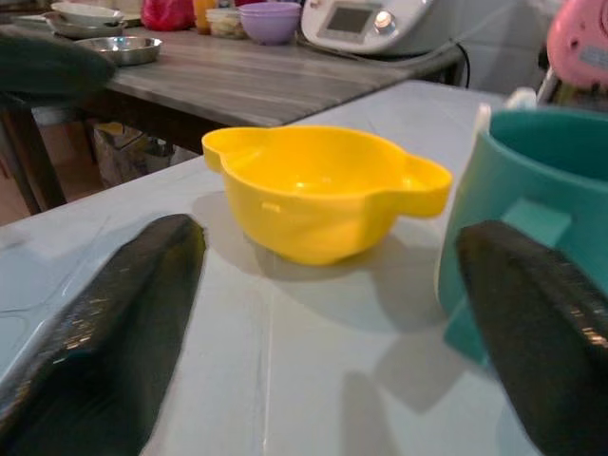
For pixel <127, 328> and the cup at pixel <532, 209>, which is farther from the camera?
The cup at pixel <532, 209>

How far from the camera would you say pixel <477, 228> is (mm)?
94 mm

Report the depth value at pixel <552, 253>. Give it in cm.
7.4 cm

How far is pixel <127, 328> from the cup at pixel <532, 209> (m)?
0.118 m

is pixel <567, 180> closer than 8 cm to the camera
No

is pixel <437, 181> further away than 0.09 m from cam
Yes

